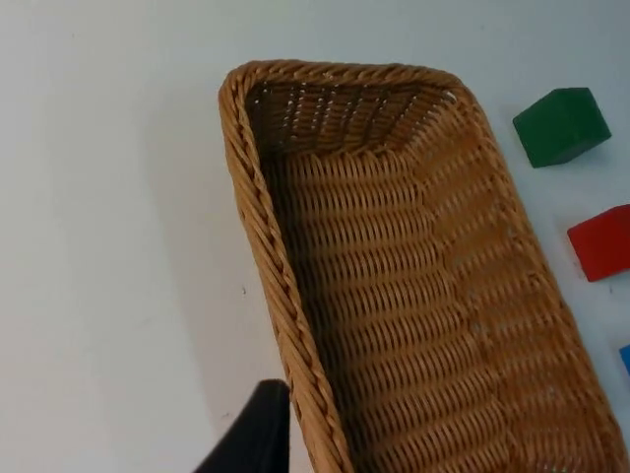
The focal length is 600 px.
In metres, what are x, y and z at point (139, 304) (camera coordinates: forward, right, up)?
(0.334, -0.099, -0.031)

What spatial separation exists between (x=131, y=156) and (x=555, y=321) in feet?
0.902

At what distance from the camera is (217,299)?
1.170 ft

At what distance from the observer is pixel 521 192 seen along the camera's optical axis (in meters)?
0.531

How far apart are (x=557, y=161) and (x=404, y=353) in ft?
0.845

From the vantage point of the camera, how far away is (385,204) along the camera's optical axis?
16.88 inches

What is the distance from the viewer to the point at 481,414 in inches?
15.51

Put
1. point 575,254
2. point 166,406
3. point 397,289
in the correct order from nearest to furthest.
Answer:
1. point 166,406
2. point 397,289
3. point 575,254

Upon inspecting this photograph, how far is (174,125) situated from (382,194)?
14.9 centimetres

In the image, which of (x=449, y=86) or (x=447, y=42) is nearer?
(x=449, y=86)

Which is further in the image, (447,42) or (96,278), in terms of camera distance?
(447,42)

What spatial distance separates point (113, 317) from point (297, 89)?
0.168 meters

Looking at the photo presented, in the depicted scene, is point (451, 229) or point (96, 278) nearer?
point (96, 278)

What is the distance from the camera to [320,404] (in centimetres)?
27.6

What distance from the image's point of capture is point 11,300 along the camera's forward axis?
305mm

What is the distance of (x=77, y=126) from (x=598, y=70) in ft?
1.857

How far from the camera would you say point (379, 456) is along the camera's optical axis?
355 millimetres

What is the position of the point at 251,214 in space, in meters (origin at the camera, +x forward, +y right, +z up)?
(0.305, -0.034, 0.017)

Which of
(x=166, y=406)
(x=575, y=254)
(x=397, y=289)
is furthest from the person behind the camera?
(x=575, y=254)

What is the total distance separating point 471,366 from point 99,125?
282 mm

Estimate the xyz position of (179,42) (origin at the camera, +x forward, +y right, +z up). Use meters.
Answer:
(0.420, -0.096, 0.141)

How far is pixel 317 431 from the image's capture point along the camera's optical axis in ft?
0.893

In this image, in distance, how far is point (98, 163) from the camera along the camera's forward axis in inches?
14.03
